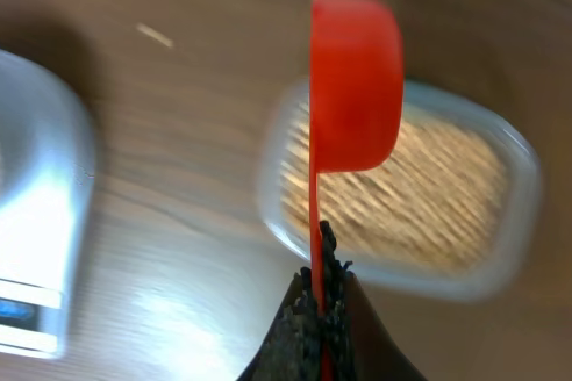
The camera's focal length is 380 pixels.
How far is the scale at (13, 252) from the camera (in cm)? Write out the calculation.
Actual span ≈ 22.2 cm
Edges: (20, 58), (20, 354)
Span in pixels = 354 - 58 = 296 px
Distance = focal length × actual span / span in pixels = 380 × 22.2 / 296 = 28.5 cm
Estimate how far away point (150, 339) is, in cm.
30.4
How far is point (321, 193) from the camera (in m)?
0.243
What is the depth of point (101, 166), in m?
0.292
